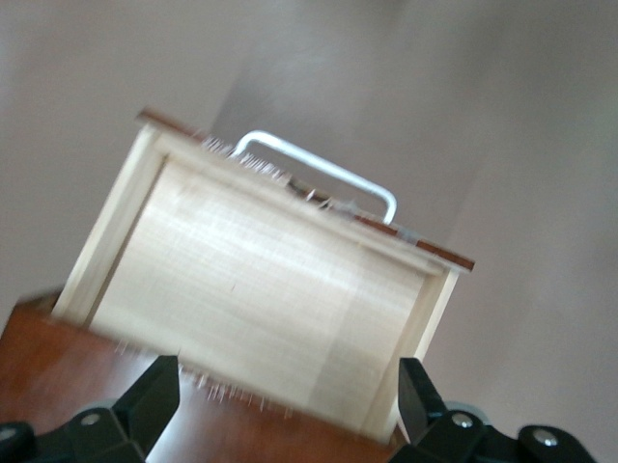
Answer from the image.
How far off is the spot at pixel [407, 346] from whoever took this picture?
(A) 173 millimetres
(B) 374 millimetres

B

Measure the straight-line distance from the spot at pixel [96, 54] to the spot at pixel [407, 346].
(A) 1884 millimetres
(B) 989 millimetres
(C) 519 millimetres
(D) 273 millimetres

C

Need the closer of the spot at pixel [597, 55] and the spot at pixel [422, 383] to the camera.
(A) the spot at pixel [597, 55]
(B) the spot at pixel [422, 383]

B

